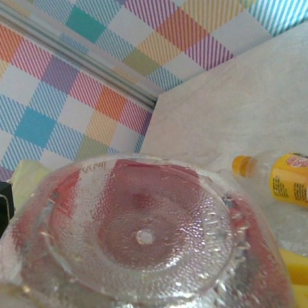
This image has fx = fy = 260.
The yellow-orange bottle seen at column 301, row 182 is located 10.1 inches from the end effector's fingertips.
